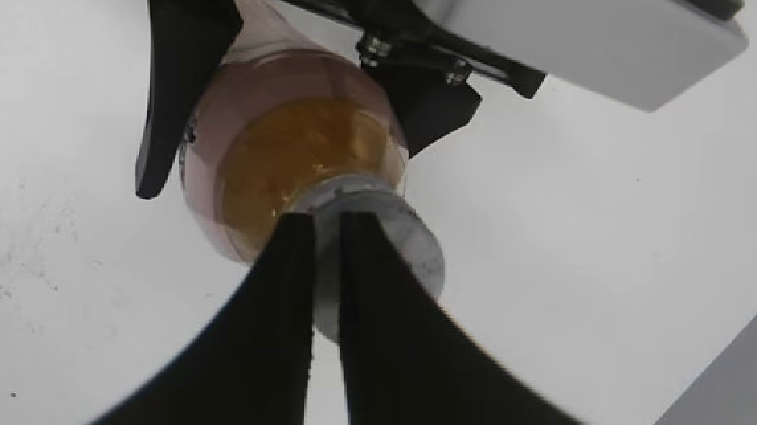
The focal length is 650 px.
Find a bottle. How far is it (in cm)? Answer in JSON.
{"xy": [297, 131], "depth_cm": 14.7}
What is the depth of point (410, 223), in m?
0.121
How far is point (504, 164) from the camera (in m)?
0.382
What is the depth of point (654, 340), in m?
0.450
